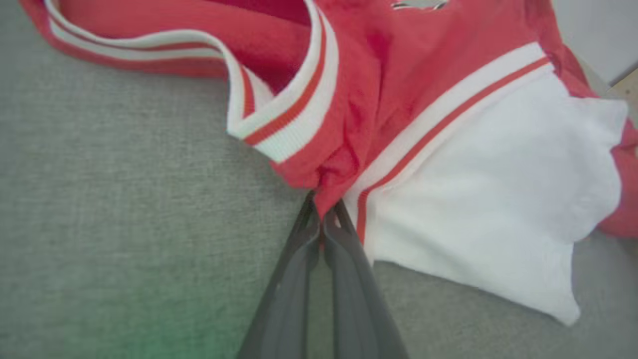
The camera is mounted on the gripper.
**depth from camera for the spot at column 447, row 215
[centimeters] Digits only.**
11.6

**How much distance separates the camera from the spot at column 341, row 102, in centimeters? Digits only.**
9.5

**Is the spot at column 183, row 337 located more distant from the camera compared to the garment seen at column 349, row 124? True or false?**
False

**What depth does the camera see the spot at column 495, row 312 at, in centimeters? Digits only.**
11.4

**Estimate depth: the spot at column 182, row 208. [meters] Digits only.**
0.088

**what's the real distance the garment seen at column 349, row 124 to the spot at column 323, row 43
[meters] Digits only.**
0.032

